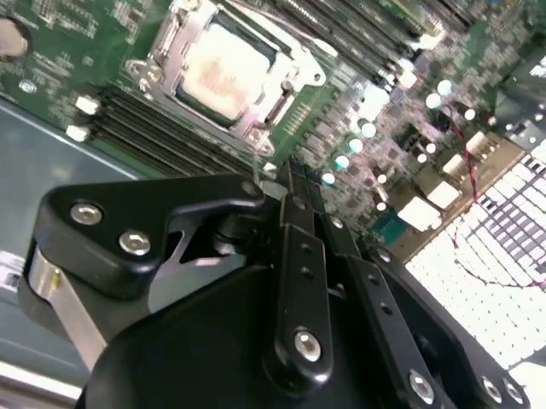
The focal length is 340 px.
From the lens, the cpu at (223, 70) is about 7.6 inches away.
Comparing how far the surface at (280, 132) and the surface at (451, 301) are from the camera, the farther is the surface at (280, 132).
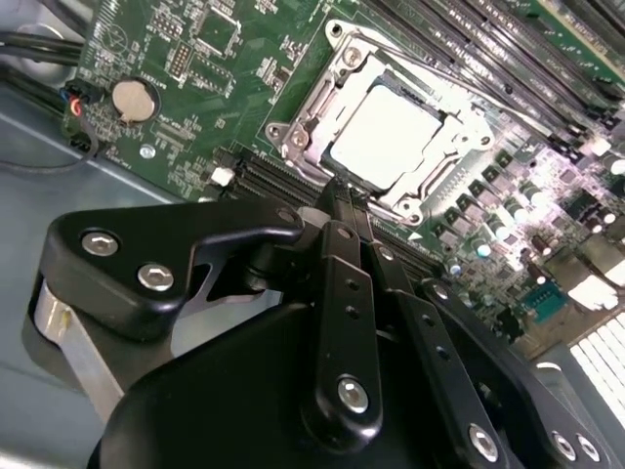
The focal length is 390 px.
From the lens, the dark metal-framed socket at (336, 58) is about 7.0 inches away.
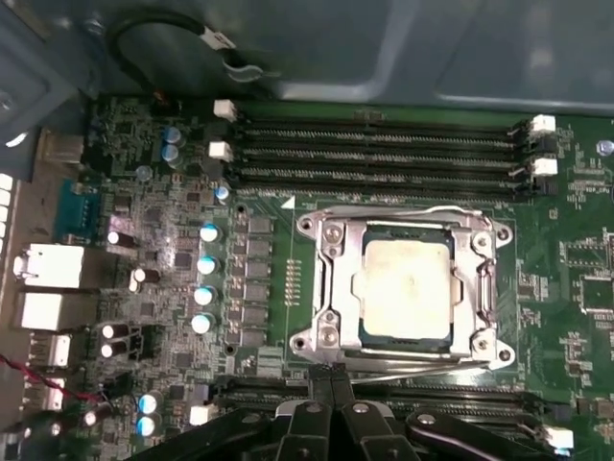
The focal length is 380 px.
From the lens, the surface at (51, 151) is about 6.4 inches away.
